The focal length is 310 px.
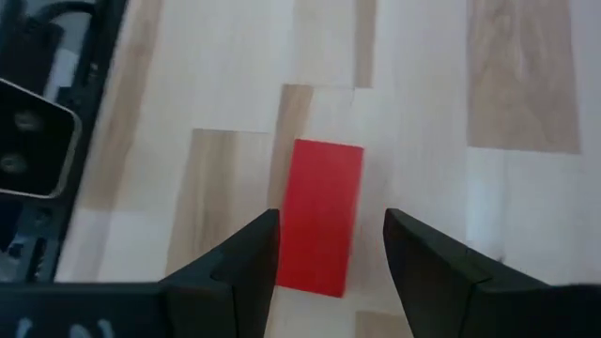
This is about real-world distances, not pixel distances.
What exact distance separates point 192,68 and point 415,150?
115mm

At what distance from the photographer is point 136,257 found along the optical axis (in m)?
0.135

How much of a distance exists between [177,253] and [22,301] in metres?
0.103

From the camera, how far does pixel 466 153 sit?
12.6 centimetres

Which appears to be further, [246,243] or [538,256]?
[538,256]

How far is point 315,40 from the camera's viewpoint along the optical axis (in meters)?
0.147

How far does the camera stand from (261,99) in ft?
0.472

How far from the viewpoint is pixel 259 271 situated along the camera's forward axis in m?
0.075

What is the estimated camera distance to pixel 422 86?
0.442 ft

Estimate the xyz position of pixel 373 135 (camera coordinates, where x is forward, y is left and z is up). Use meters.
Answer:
(0.133, -0.030, 0.015)

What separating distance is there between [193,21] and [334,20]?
0.243 ft

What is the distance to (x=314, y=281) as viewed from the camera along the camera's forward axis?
0.116 metres

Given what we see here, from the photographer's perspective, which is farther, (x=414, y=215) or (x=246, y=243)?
(x=414, y=215)

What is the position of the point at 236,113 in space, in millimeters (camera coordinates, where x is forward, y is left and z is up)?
(144, 32, 27)

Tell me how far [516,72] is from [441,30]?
0.123ft

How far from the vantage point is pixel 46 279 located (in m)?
0.136

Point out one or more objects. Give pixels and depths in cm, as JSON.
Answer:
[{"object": "red block", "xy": [323, 216], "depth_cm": 11.8}]

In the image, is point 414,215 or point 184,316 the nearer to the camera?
point 184,316
